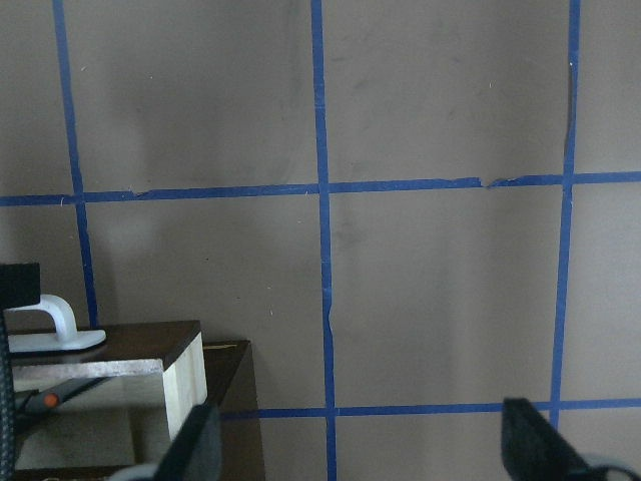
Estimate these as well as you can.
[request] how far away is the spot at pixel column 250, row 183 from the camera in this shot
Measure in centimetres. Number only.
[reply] 45.8
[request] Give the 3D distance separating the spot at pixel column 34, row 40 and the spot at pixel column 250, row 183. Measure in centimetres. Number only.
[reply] 24.3
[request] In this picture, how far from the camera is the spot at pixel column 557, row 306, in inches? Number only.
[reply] 18.6
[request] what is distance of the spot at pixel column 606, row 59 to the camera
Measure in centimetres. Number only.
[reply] 43.0
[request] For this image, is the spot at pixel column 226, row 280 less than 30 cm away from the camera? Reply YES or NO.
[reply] NO
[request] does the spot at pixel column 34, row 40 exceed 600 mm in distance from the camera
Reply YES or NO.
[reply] NO
